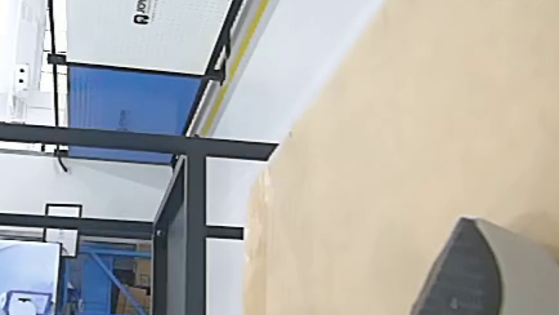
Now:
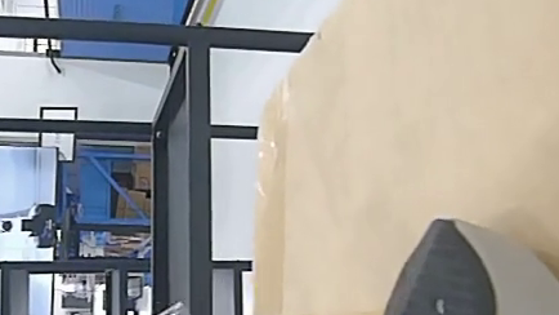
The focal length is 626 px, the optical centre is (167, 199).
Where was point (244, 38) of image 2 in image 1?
[240, 149]
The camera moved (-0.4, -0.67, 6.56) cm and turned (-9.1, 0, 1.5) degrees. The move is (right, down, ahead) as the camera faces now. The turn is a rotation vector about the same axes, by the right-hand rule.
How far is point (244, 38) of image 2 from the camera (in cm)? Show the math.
Same point in image 1: (240, 149)
Lens distortion: small
With the camera's turn undone = (240, 149) rotated by (9.1, 0, -1.5) degrees = (239, 45)
Parallax in y = 45 − 38 = 7 px, too small to triangulate
Depth ≈ 73.0 cm
